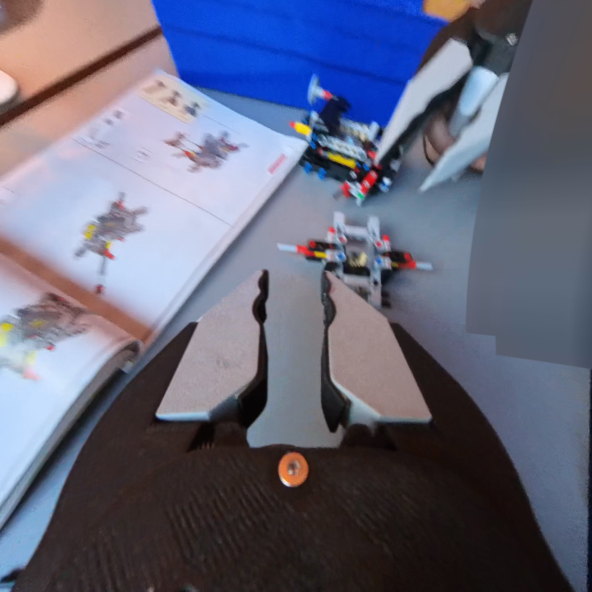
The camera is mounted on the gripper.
Estimate the camera's range to the spot at (344, 348). (Unit: meters) Tell me briefly.

The spot at (344, 348) sits about 0.083 m away.

How far from the camera would you say the spot at (387, 271) is? (Unit: meters) Tell me briefly.

0.205 m from the camera.

i need the depth for the spot at (589, 479)
(Unit: meters) Tell me briefly.

I'd say 0.185 m.

camera to the spot at (341, 132) distance pls
(Unit: meters) Tell me briefly.

It's about 0.250 m away.

Give the depth of the spot at (25, 179) relative to the camera. (Unit: meters) Tell me briefly.

Roughly 0.213 m.

Compute the depth of the spot at (588, 484) in camera coordinates. (Unit: meters) Tell me briefly.

The depth is 0.184 m.

The spot at (273, 159) — depth? (Unit: meters) Tell me briefly.

Depth: 0.261 m.

